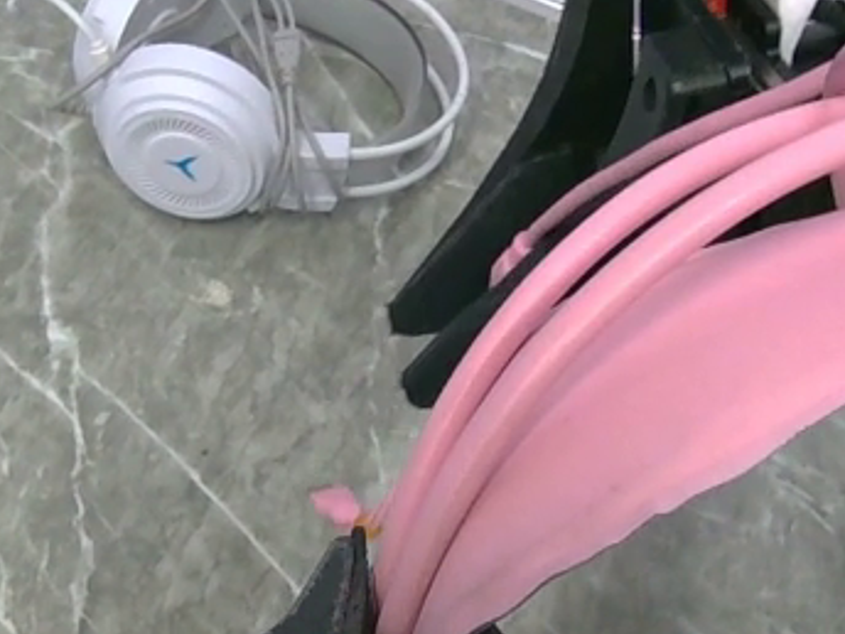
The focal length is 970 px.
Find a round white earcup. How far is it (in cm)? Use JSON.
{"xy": [187, 124], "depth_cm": 46.9}
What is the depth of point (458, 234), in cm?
27.5
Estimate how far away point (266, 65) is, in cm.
49.3
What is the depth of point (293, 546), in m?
0.462
